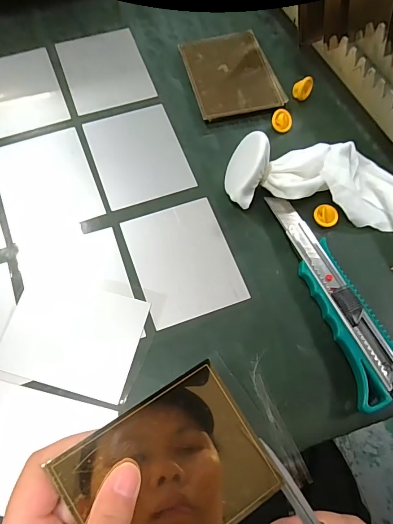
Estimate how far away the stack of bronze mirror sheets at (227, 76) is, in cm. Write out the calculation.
Endpoints: (219, 35), (245, 114)
Physical span ≈ 8.4 cm
Apparent span = sqrt((245 - 219)^2 + (114 - 35)^2) = 83 px
Focal length ≈ 360 px
Depth = focal length * physical span / apparent span = 360 * 8.4 / 83 = 36.4 cm
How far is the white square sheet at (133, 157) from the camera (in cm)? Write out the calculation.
Endpoints: (126, 112), (155, 198)
Physical span ≈ 8.3 cm
Apparent span = sqrt((155 - 126)^2 + (198 - 112)^2) = 91 px
Depth = focal length * physical span / apparent span = 360 * 8.3 / 91 = 32.8 cm
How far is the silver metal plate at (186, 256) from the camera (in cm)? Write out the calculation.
Endpoints: (165, 209), (202, 315)
Physical span ≈ 9.3 cm
Apparent span = sqrt((202 - 165)^2 + (315 - 209)^2) = 112 px
Depth = focal length * physical span / apparent span = 360 * 9.3 / 112 = 29.9 cm
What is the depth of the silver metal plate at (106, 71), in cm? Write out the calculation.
Endpoints: (66, 80), (143, 61)
Physical span ≈ 8.1 cm
Apparent span = sqrt((143 - 66)^2 + (80 - 61)^2) = 79 px
Depth = focal length * physical span / apparent span = 360 * 8.1 / 79 = 36.9 cm
